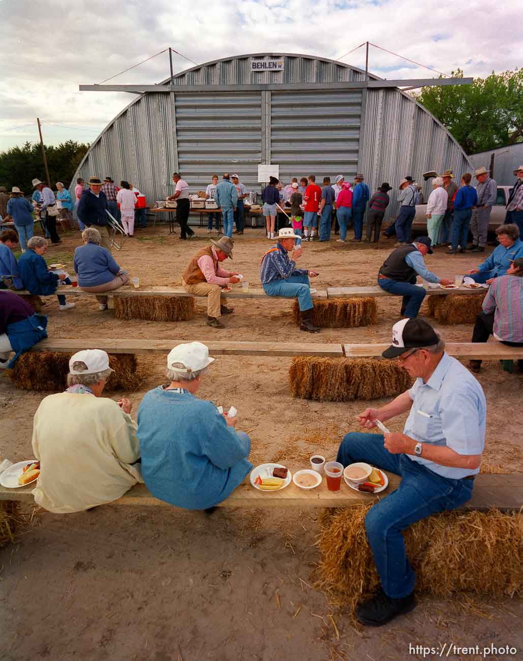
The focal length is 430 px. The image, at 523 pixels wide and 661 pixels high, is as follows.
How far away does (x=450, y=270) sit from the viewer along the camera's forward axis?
381 inches

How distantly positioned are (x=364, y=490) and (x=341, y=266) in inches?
325

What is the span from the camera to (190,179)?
16.4 meters

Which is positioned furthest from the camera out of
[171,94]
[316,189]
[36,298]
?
[171,94]

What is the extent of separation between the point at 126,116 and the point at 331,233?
28.4ft

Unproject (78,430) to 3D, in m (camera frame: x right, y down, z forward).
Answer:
(-0.99, 0.54, 2.33)

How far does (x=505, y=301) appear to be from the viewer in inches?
181

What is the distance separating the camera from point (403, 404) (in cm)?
282

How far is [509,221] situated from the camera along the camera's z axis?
11.0 meters

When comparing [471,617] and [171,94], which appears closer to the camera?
[471,617]

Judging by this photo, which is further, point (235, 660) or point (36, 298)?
point (36, 298)

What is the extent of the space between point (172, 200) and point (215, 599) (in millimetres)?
14625

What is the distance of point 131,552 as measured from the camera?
9.33ft

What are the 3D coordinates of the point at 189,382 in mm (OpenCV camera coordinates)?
(-409, 295, 2482)

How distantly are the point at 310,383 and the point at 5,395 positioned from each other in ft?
11.4

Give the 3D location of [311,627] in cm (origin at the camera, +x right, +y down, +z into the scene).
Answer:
(27, 158, 232)

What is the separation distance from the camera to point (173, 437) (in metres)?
2.31

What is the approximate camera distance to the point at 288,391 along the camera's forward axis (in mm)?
4891

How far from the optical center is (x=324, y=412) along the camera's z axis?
4484 millimetres

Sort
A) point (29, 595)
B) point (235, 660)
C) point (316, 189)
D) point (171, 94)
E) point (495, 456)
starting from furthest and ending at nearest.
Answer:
point (171, 94)
point (316, 189)
point (495, 456)
point (29, 595)
point (235, 660)

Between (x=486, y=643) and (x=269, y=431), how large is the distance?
2268mm

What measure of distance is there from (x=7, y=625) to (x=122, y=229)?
13966 millimetres

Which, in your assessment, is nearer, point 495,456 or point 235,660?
point 235,660
